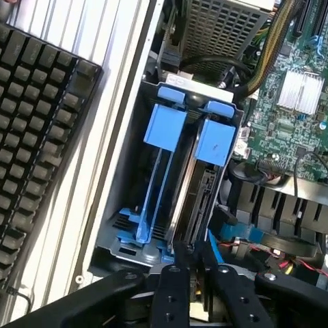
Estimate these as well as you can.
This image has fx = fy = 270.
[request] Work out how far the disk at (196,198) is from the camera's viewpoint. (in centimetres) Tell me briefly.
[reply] Approximately 18.1 centimeters.
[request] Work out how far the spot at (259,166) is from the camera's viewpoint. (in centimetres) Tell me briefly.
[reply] Approximately 30.6 centimeters.
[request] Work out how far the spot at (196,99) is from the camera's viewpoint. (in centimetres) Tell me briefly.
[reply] Approximately 18.1 centimeters.
